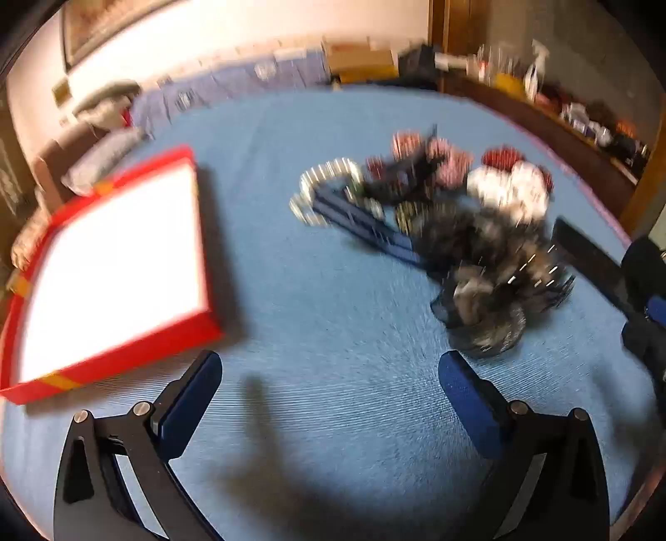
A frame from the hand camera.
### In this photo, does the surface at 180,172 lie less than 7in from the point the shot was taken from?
Nope

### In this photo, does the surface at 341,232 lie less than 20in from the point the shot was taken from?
Yep

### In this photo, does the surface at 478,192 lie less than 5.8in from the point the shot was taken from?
Nope

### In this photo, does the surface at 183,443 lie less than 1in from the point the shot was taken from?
Nope

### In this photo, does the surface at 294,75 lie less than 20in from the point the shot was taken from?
Nope

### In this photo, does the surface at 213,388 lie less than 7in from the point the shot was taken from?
Yep

